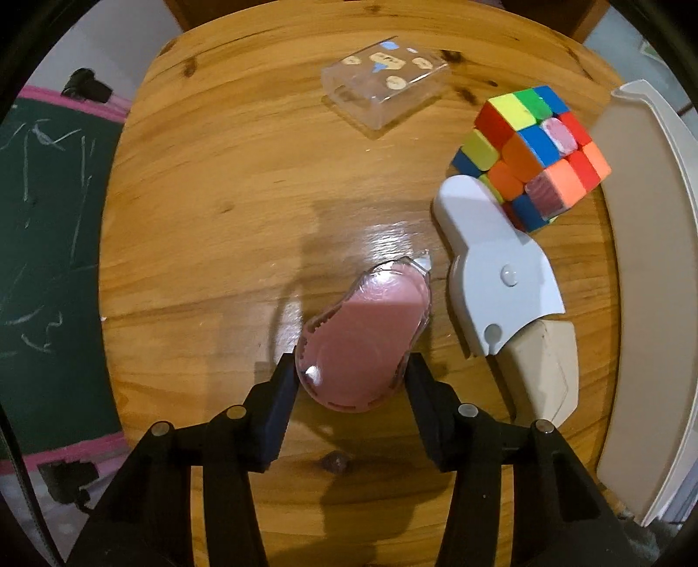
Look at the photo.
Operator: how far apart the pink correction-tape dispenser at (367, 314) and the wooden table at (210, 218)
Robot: Somewhere around 0.102m.
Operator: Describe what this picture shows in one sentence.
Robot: A black two-fingered gripper is around a pink, rounded plastic item on a table, with a colourful puzzle cube, a white plastic object and a small clear box nearby.
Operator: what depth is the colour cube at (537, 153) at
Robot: About 0.073m from the camera.
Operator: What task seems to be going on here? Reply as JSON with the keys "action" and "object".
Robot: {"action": "grasping or releasing", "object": "pink rounded plastic item"}
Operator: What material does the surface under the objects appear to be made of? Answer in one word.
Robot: Wood
